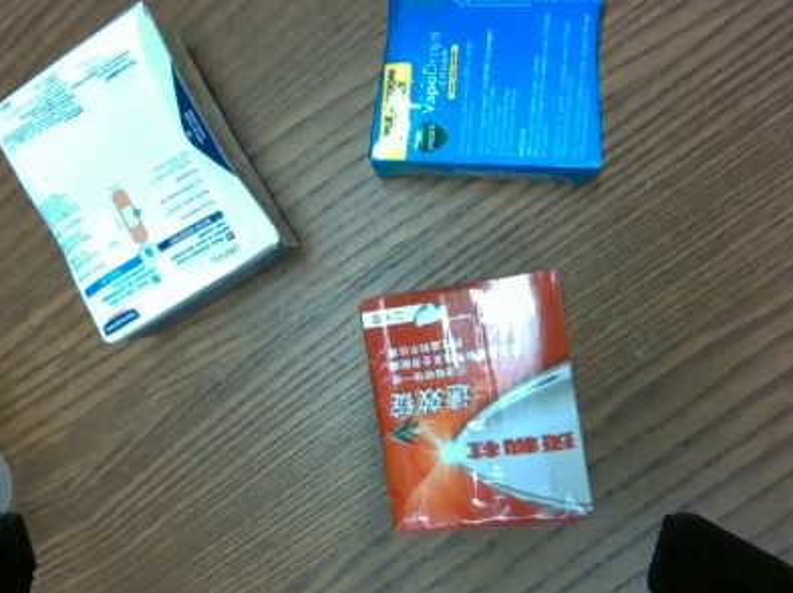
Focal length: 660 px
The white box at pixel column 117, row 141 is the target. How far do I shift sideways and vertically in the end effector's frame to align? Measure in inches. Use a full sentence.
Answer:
The in-plane displacement from the gripper axis to the white box at pixel column 117, row 141 amounts to 3.3 in to the left and 1.0 in up.
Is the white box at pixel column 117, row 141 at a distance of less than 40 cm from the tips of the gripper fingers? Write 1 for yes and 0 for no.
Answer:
1
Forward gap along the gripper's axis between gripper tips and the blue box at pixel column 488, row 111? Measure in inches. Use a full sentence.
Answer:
Depth-wise, along the approach, the blue box at pixel column 488, row 111 lies in front of the fingers by 6.6 in.
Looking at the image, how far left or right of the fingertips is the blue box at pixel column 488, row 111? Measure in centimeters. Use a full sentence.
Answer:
The lateral offset of the blue box at pixel column 488, row 111 from the gripper fingertips is 5.4 cm to the right.
